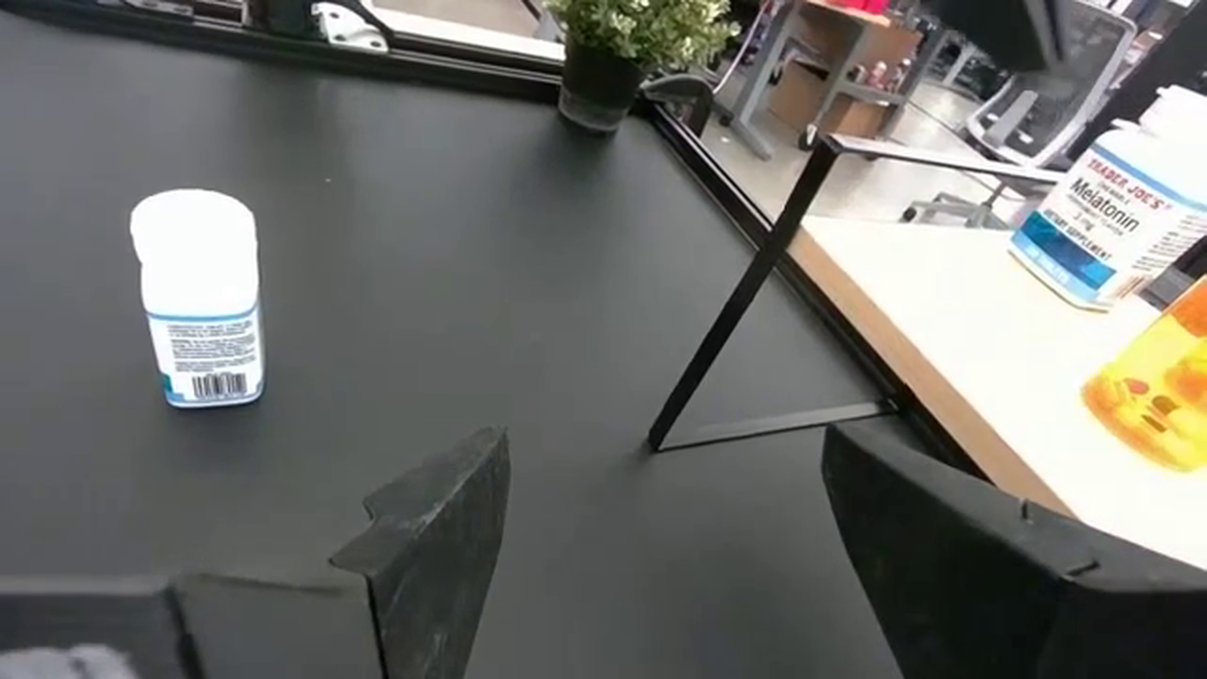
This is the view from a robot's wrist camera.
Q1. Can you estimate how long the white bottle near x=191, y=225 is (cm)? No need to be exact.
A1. My estimate is 9 cm.

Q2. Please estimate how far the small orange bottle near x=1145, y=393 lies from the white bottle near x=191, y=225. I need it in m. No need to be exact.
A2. They're about 0.33 m apart.

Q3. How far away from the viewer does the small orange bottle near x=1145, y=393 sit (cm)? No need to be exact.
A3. About 19 cm.

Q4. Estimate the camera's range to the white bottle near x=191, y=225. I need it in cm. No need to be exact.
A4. About 22 cm from the camera.

